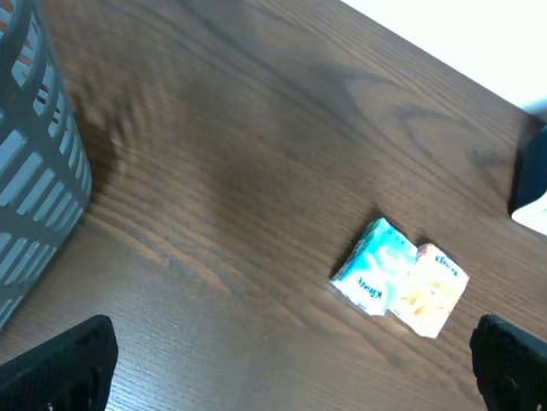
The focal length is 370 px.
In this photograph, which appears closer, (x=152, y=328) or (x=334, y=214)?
(x=152, y=328)

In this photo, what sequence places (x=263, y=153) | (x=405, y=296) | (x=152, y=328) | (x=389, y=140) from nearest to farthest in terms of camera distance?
(x=152, y=328)
(x=405, y=296)
(x=263, y=153)
(x=389, y=140)

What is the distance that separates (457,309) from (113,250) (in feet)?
1.10

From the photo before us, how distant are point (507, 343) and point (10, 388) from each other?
9.6 cm

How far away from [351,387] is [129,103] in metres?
0.33

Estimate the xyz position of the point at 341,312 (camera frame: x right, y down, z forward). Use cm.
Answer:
(6.4, 10.0, 34.4)

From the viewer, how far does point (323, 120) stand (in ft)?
1.27

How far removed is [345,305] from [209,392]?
141 millimetres

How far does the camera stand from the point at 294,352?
32.6cm

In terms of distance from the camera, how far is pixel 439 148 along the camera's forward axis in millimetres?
412

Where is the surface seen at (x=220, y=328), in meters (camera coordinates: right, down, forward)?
(-0.045, 0.105, 0.318)

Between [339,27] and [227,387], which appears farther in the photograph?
[339,27]

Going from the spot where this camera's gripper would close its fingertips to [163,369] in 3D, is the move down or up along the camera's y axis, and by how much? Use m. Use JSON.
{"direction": "down", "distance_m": 0.098}

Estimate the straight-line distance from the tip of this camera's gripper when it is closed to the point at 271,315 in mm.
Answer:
243

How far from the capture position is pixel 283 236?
34.9 centimetres

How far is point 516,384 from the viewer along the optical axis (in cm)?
7.0

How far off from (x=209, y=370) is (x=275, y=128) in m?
0.23

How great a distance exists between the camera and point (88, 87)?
344 millimetres

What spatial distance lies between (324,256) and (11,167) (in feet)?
0.82

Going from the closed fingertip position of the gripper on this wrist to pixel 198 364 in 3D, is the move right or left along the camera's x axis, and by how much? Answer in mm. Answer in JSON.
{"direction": "left", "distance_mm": 65}

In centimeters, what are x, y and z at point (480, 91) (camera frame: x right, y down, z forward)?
(25.8, -14.1, 44.6)

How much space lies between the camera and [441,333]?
1.179 ft

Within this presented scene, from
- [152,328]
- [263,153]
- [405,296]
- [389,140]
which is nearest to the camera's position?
[152,328]

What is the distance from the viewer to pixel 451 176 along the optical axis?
1.335 feet

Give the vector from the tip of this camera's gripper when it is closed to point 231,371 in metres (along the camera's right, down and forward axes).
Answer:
(-0.038, 0.106, 0.217)

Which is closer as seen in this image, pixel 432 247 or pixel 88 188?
pixel 88 188

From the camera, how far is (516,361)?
7.1cm
